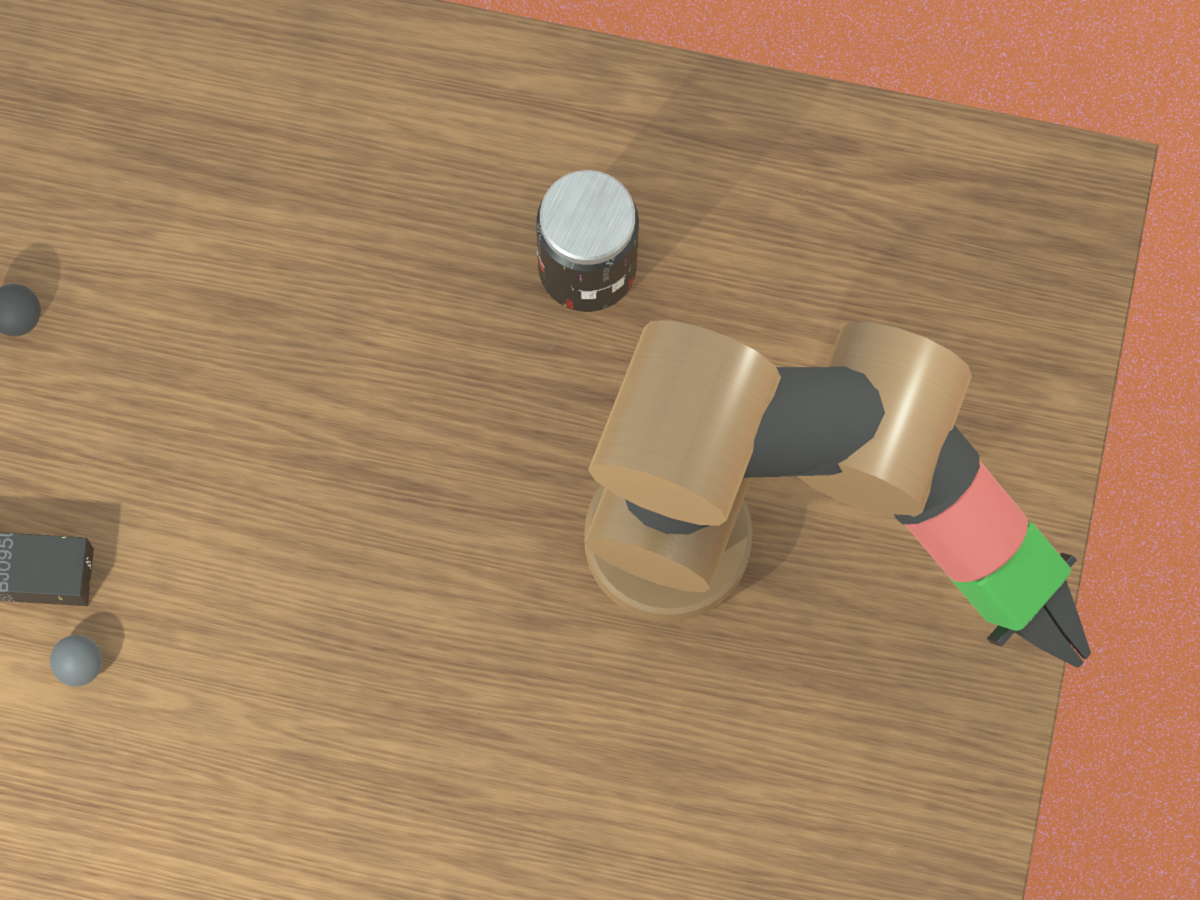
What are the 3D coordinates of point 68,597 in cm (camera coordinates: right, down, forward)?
(-41.7, 11.6, 252.5)

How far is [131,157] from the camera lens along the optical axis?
104.43 inches

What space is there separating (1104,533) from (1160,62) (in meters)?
0.556

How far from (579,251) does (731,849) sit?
0.480m

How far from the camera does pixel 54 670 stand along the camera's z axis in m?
2.512

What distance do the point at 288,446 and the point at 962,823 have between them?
61.4cm

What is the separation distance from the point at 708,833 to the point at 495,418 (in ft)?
1.232

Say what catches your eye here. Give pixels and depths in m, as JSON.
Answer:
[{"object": "ball", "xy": [18, 310], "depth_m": 2.576}]

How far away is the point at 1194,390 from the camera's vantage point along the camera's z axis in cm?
355.5

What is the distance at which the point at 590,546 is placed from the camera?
243.5cm

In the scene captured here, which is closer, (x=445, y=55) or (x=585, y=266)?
(x=585, y=266)

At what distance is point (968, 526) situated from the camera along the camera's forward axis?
2.339 meters

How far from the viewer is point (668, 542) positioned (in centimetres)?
237.9

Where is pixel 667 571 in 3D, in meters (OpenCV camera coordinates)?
(0.051, 0.091, 2.419)

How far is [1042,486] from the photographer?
8.480 feet

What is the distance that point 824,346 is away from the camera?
2614 millimetres
